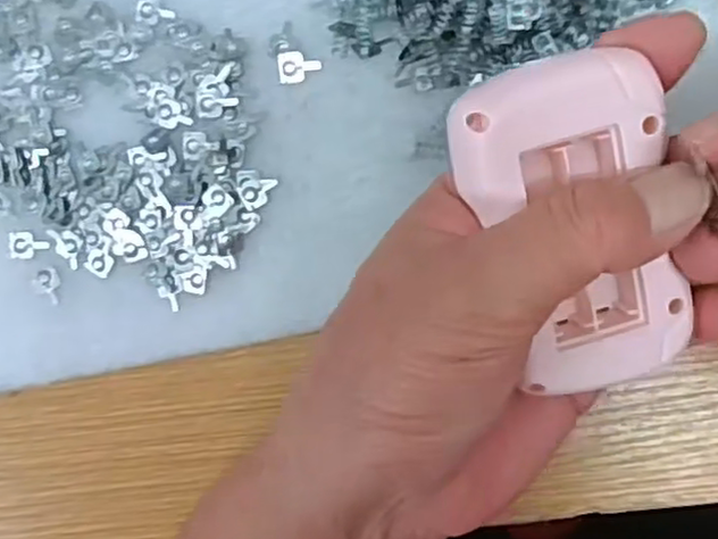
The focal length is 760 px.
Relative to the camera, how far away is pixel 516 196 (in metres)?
0.185

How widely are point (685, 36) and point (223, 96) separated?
15.4 centimetres

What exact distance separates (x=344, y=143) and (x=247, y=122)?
0.119 ft

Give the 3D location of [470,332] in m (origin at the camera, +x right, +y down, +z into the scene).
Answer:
(0.025, 0.014, 0.172)

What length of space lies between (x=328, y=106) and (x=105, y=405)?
139 millimetres

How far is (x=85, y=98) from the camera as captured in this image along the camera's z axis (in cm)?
28.5

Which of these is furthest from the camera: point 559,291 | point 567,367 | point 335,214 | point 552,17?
point 335,214

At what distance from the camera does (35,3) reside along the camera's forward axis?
290 mm

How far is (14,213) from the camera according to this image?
0.941ft

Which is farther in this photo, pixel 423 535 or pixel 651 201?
pixel 423 535

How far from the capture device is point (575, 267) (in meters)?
0.169

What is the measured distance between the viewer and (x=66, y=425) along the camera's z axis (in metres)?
0.289

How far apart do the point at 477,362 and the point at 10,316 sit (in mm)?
195

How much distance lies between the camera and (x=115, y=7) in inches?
11.25

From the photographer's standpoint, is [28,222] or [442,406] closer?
[442,406]

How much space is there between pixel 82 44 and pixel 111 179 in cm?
5.2

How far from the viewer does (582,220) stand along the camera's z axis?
16.6 centimetres

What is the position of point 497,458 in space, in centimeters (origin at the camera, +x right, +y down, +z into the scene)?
(3.7, 5.1, 20.1)

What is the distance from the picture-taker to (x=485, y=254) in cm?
17.1

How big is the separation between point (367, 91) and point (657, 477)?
16.5 cm

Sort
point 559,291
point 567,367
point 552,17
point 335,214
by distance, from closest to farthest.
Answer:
point 559,291 < point 567,367 < point 552,17 < point 335,214

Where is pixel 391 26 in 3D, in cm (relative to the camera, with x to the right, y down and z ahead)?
(1.1, -8.2, 26.3)

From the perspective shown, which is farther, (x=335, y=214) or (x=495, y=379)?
(x=335, y=214)
